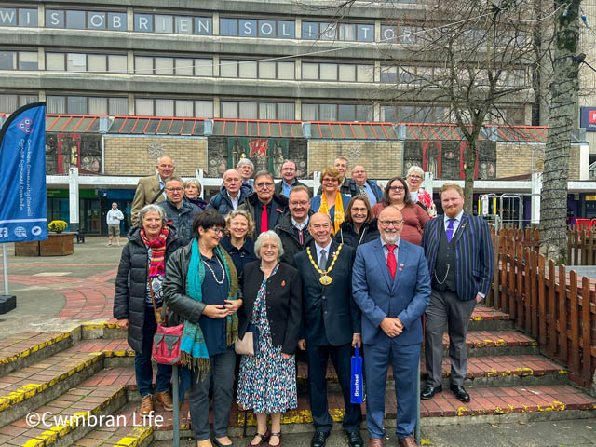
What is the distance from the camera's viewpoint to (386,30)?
3081 centimetres

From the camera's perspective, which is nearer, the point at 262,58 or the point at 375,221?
the point at 375,221

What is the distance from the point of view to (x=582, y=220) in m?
17.6

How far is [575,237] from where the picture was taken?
8133 millimetres

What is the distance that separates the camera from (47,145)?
73.1ft

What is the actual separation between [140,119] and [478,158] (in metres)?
21.7

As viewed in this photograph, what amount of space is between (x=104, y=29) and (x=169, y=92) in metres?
6.70

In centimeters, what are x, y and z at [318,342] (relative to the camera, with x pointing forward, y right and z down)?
(335, 18, 104)

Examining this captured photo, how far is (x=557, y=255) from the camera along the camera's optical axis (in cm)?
668

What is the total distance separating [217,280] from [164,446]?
1615 millimetres

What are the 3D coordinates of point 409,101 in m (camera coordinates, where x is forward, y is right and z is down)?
(11.14, 3.24, -3.57)

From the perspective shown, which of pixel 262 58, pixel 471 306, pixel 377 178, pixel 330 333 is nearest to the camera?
pixel 330 333

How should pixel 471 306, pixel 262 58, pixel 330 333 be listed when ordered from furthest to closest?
1. pixel 262 58
2. pixel 471 306
3. pixel 330 333

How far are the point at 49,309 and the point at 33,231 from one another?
119 cm

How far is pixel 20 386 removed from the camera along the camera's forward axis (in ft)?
11.0

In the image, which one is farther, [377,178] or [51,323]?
[377,178]

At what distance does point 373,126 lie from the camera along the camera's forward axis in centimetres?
2538

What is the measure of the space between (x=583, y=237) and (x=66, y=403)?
30.8ft

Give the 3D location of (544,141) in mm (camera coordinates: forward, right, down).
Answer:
(24078, 15501, -5186)

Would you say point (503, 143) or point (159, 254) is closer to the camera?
point (159, 254)

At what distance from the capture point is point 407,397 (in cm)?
331

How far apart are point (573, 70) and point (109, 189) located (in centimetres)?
2374

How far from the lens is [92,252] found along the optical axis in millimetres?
13453
